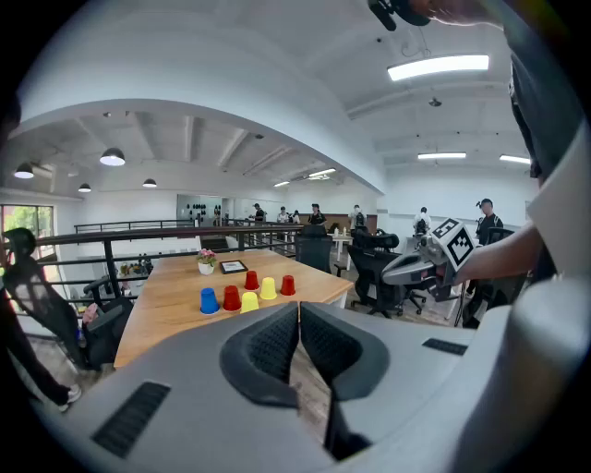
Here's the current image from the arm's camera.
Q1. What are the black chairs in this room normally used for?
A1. Sitting

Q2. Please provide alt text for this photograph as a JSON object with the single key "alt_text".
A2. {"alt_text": "Wide-angle view past a gripper of colourful cups on a wooden table in a bright room with people in the background."}

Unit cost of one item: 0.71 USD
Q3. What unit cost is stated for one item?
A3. 0.71 USD

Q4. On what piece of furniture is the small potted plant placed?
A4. The small potted plant is on the wooden table.

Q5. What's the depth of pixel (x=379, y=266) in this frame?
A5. 1.01 m

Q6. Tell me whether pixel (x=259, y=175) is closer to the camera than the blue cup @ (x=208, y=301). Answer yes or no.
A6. no

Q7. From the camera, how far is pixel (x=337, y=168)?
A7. 2.52 m

